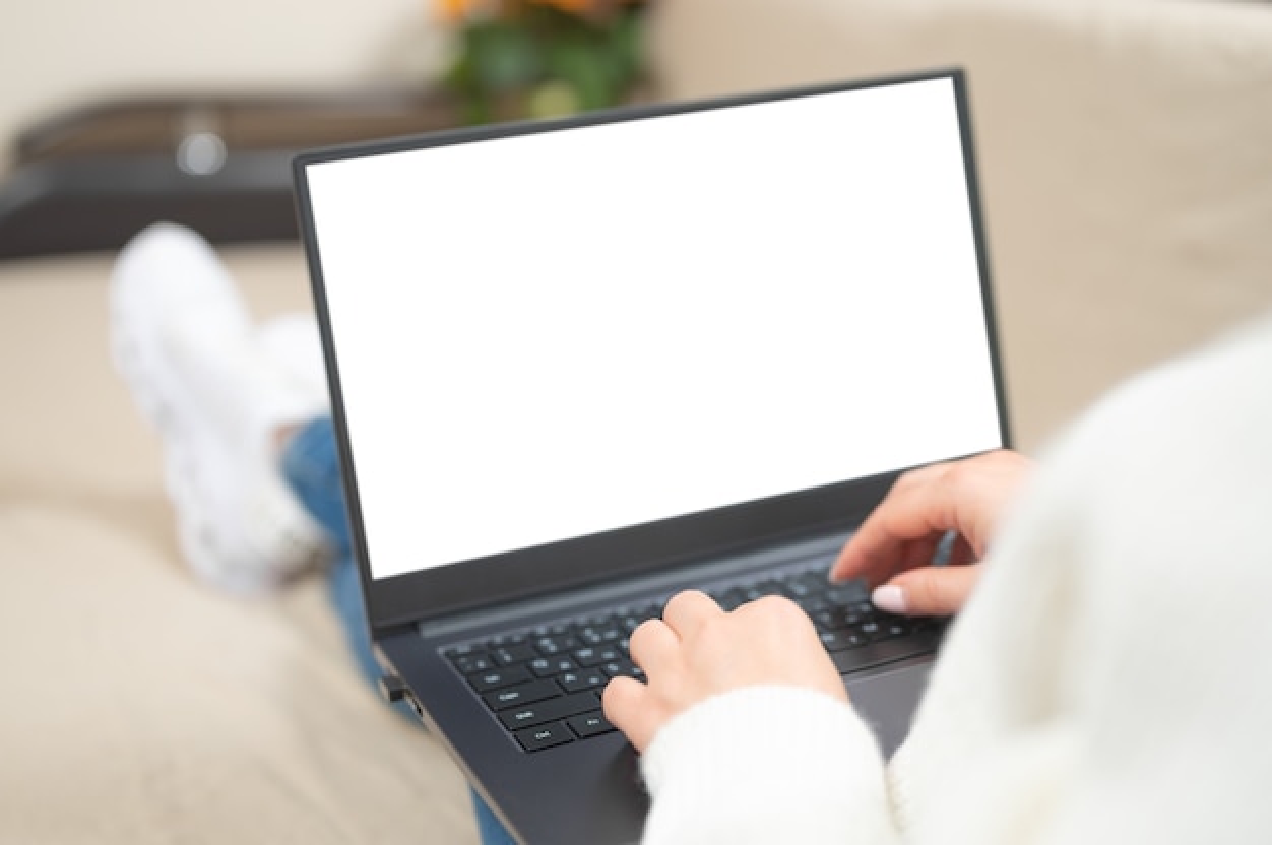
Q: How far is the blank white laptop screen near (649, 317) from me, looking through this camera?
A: About 1.26 m.
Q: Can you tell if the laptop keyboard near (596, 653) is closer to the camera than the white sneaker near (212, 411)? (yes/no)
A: Yes.
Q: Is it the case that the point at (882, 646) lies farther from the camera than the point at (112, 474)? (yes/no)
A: No.
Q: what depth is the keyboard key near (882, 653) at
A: About 1.15 m.
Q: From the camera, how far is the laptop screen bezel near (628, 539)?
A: About 1.25 m.
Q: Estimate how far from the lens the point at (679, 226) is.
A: About 1.27 m.
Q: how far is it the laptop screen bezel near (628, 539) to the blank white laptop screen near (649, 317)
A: About 0.12 m.
